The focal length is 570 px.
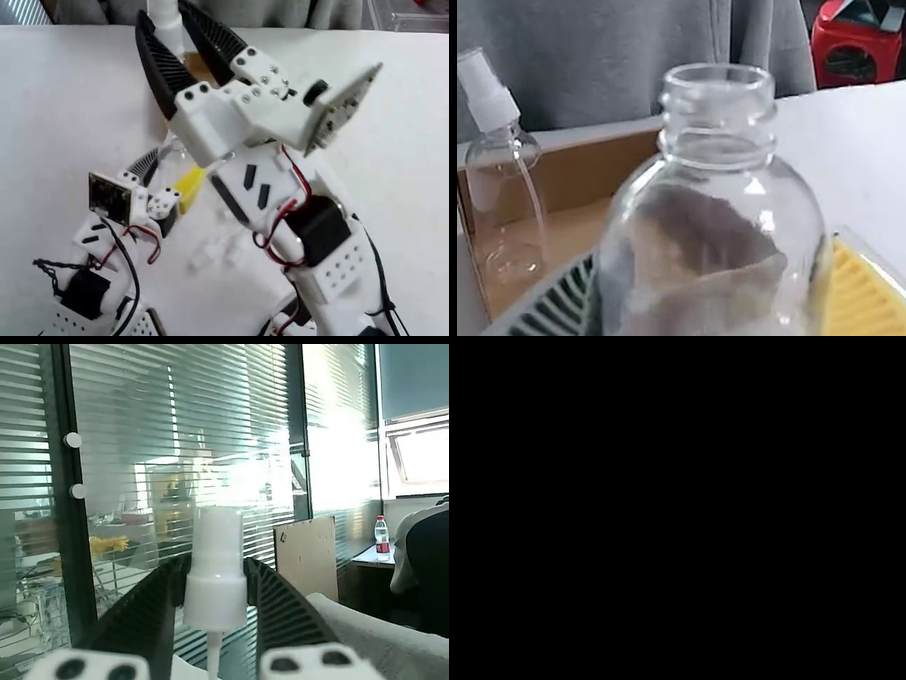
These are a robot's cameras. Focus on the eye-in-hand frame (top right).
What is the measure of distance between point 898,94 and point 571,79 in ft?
1.07

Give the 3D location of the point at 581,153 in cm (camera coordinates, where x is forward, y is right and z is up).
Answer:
(41.8, -7.3, 1.1)

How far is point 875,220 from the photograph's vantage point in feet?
1.36

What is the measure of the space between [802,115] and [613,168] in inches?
7.94

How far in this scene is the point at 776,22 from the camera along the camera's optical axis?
545mm

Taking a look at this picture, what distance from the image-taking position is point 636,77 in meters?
0.53

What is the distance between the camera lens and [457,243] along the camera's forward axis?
1.308 feet

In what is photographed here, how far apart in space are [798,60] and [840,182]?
17.3cm

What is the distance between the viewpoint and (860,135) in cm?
50.8

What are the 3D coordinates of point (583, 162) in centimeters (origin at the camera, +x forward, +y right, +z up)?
(42.3, -7.3, 0.4)

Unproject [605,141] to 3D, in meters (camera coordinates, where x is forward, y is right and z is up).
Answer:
(0.422, -0.056, 0.019)

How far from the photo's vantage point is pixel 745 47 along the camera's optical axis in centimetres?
54.7

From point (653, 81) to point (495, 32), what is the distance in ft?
0.49

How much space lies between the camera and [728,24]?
527 mm

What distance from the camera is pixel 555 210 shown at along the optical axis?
430mm

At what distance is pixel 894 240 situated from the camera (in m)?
0.40

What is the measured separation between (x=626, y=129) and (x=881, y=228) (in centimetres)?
24.5
